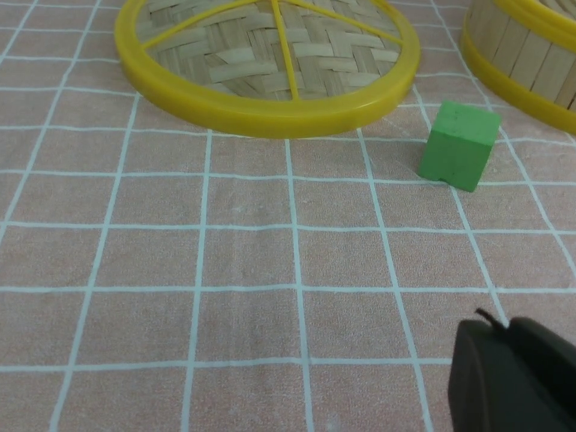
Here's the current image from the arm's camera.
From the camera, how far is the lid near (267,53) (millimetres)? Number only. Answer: 354
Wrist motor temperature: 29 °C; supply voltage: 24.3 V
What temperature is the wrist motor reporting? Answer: The wrist motor is reporting 29 °C.
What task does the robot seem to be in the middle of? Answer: It seems to be about to pick up the green cube, perhaps to put it in the basket.
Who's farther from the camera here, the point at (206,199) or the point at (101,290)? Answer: point at (206,199)
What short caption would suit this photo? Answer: Green cube beside yellow-rimmed woven items
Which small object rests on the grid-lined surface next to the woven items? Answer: Cube
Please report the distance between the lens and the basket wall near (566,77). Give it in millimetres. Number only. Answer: 356
